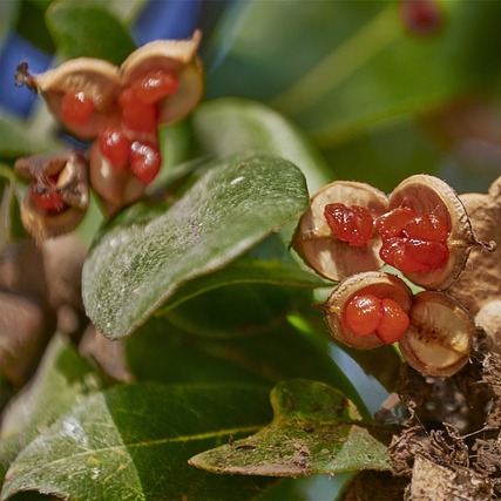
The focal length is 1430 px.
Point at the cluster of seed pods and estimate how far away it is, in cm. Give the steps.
Location: (115, 116)
Edge pixels: (28, 229), (197, 32)
Size in pixels = √((197 − 28)² + (229 − 32)²) = 260 px
Real size ≈ 3.1 cm
Depth = focal length × real size ÷ size in pixels = 1430 × 3.1 ÷ 260 = 17.1 cm
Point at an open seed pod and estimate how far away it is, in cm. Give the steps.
Location: (448, 212)
Edge pixels: (421, 174), (453, 281)
Size in pixels = √((453 − 421)² + (281 − 174)²) = 112 px
Real size ≈ 1.2 cm
Depth = focal length × real size ÷ size in pixels = 1430 × 1.2 ÷ 112 = 15.3 cm
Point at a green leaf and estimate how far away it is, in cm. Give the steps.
Location: (185, 238)
Edge pixels: (85, 304), (296, 168)
Size in pixels = √((296 − 85)² + (304 − 168)²) = 251 px
Real size ≈ 2.7 cm
Depth = focal length × real size ÷ size in pixels = 1430 × 2.7 ÷ 251 = 15.4 cm
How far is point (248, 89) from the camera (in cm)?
23.0
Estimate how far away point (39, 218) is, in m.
0.173
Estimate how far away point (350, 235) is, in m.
0.157
